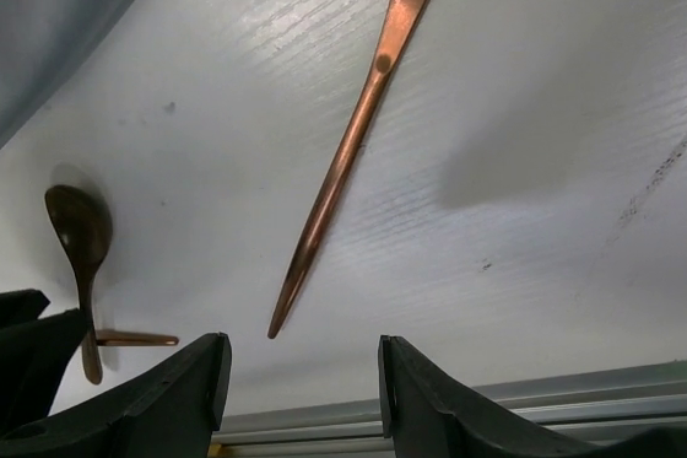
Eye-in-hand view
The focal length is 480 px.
* **viewer distance to the slim copper utensil seen at (401, 16):** 14 cm.
* **the slim copper utensil seen at (401, 16) left/right from fingers:** 3 cm right.
